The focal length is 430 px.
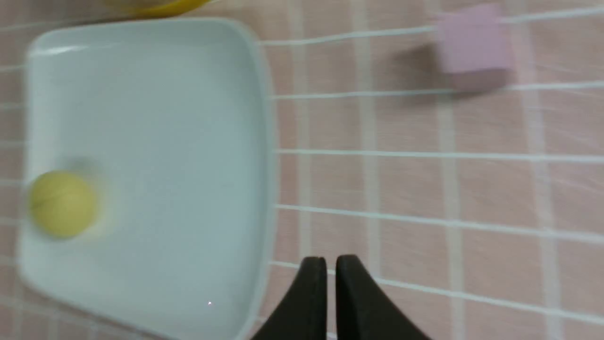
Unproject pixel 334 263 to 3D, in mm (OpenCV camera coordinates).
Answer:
(16, 57, 285)

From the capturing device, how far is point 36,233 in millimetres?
385

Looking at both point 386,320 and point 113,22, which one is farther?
point 113,22

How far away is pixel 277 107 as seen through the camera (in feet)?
1.027

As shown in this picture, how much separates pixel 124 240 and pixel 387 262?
8.57 inches

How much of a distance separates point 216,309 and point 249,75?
0.563 ft

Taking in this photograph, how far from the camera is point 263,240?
11.74 inches

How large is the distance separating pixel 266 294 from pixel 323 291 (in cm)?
21.6

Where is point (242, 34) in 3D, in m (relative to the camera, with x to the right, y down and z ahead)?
(-0.047, -0.099, 0.295)

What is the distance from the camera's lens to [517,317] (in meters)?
0.239

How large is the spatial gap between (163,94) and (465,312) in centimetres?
27.3

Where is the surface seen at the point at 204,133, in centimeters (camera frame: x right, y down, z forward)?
(-8.2, -3.4, 32.9)

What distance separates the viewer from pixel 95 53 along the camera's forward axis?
0.376 metres

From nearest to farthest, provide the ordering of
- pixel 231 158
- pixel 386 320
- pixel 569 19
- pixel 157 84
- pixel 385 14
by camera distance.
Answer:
pixel 386 320 → pixel 569 19 → pixel 385 14 → pixel 231 158 → pixel 157 84

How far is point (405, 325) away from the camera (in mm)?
81

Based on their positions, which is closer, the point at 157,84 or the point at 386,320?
the point at 386,320

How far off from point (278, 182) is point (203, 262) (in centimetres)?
8.4

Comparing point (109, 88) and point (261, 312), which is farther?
point (109, 88)

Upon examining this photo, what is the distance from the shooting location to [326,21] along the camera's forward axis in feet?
0.994

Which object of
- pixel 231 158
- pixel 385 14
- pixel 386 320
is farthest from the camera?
pixel 231 158

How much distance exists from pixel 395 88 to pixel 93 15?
284mm

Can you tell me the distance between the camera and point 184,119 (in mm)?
338

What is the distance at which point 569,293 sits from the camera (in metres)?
0.231
